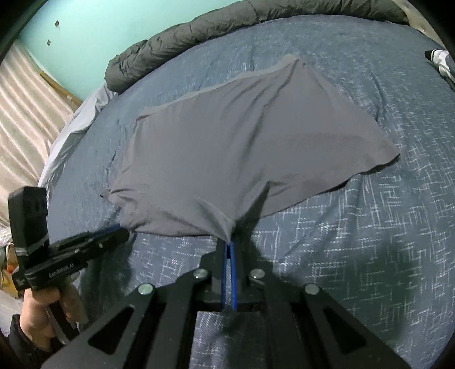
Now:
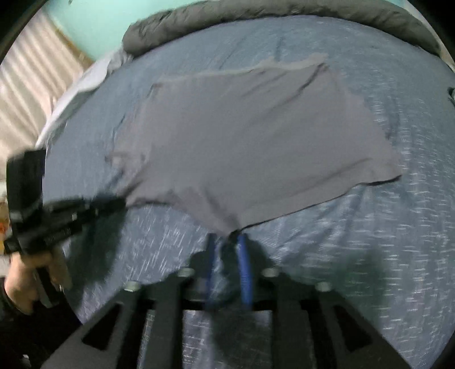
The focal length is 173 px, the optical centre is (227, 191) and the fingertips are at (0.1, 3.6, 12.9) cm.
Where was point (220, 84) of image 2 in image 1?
[201, 103]
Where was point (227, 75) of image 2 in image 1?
[207, 93]
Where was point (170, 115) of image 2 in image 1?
[156, 144]
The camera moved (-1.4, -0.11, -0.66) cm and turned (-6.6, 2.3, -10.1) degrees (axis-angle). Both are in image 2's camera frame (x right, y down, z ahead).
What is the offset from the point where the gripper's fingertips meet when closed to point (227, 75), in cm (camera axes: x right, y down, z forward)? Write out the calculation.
Match in image 1: (207, 93)
Lens distortion: too large to triangulate
Depth: about 23.7 cm
Right of the camera: about 0.1 cm
Down from the camera: about -19.0 cm
Offset = (right, down, depth) - fingertips = (0.1, -19.0, 23.7) - (0.1, 3.6, 12.9) = (0.0, -22.6, 10.8) cm
Is that point where the fingertips would close? no
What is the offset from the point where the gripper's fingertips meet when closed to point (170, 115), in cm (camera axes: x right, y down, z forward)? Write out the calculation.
Match in image 1: (156, 144)
Lens distortion: too large to triangulate
Depth: about 23.4 cm
Right of the camera: about -8.6 cm
Down from the camera: about -11.6 cm
Offset = (right, down, depth) - fingertips = (-8.6, -11.6, 23.4) - (0.1, 3.6, 12.9) = (-8.7, -15.2, 10.5) cm
Is that point where the fingertips would close? no
